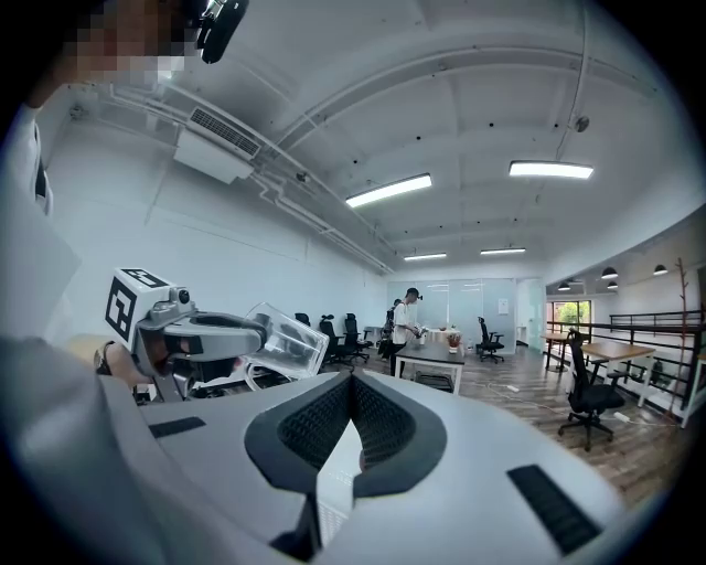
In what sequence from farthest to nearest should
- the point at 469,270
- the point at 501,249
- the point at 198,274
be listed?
the point at 469,270 → the point at 501,249 → the point at 198,274

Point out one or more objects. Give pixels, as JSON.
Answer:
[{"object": "cup", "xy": [286, 340]}]

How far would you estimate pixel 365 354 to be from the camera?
13.226 feet

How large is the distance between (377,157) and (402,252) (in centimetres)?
381.7

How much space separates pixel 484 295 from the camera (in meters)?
4.156

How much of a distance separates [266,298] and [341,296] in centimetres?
191.7

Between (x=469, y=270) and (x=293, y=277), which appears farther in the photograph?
(x=469, y=270)

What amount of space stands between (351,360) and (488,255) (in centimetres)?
491.4

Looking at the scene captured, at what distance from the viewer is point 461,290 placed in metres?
4.555

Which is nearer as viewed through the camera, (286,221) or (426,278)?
(286,221)

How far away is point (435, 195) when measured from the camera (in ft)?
9.643

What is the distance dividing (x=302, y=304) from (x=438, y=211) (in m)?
3.631

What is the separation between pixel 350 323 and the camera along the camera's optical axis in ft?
13.342

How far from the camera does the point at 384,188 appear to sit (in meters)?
1.873

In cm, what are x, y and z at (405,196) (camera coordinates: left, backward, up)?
(-106.5, -309.9, 185.3)

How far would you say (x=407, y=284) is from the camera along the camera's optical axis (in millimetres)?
5530

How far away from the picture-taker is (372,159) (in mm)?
2244

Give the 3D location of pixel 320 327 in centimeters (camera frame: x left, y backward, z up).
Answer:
(68.7, -338.4, -83.5)
